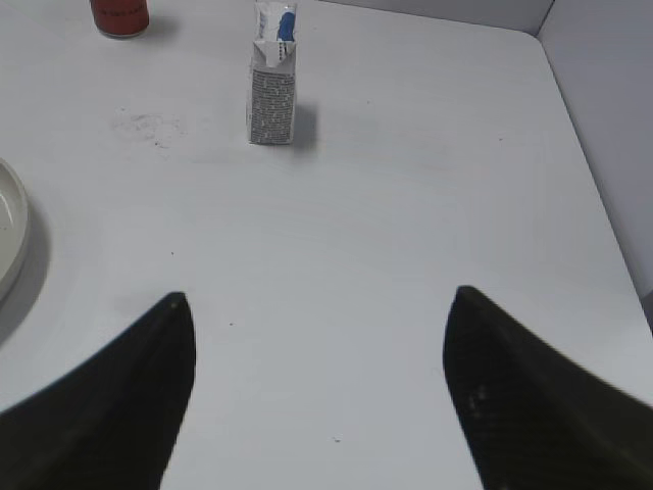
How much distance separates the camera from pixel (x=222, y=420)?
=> 315mm.
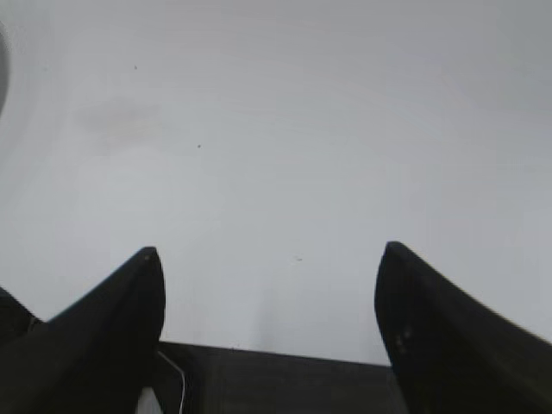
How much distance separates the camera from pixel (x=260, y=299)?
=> 275mm.
